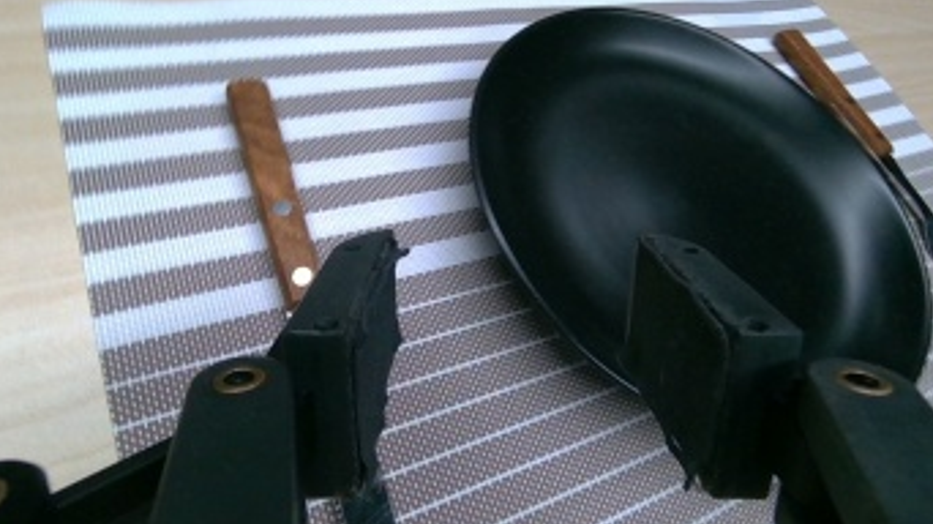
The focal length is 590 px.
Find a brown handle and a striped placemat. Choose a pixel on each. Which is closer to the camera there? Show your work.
Brown handle: at (789, 39), depth ≈ 35.9 cm
Striped placemat: at (536, 478), depth ≈ 19.2 cm
Compare the depths: 19.2 < 35.9
Closer: striped placemat
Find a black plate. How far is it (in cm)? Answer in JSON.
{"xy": [647, 135], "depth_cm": 27.7}
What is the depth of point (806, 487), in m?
0.07
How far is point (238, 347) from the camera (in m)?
0.19
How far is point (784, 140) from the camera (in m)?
0.29
